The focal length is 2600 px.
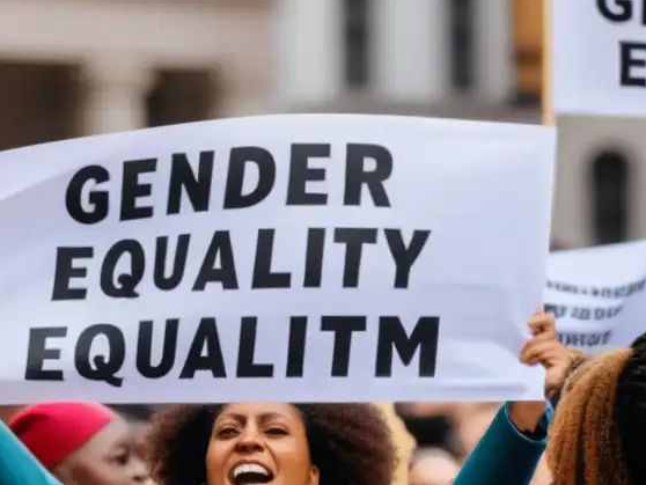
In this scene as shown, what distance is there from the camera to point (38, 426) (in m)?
6.53

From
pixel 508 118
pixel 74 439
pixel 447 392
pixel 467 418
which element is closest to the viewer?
pixel 447 392

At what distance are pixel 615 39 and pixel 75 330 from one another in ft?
10.4

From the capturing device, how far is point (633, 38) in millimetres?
7810

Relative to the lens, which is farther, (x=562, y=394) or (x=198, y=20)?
(x=198, y=20)

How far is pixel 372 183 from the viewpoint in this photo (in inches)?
195

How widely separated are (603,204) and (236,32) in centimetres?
988

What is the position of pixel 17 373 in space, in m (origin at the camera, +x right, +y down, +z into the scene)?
(-0.59, 0.25, 4.98)

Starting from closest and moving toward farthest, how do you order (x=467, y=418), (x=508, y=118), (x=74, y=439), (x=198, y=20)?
(x=74, y=439), (x=467, y=418), (x=198, y=20), (x=508, y=118)

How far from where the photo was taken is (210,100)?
30.9m

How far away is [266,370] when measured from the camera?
4892mm

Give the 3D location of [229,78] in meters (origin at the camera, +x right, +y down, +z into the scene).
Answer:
(-1.08, -1.91, 30.20)

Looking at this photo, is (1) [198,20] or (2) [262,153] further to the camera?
(1) [198,20]

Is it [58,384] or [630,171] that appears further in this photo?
[630,171]

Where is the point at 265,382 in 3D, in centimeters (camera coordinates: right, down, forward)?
(-11, 26, 488)

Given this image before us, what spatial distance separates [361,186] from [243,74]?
25326 millimetres

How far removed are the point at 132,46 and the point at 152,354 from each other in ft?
81.0

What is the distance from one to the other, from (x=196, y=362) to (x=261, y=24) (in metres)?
25.4

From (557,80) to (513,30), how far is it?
102 feet

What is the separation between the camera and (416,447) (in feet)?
29.7

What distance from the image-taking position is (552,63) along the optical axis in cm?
761

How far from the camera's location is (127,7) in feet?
97.2

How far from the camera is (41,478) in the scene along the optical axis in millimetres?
4842
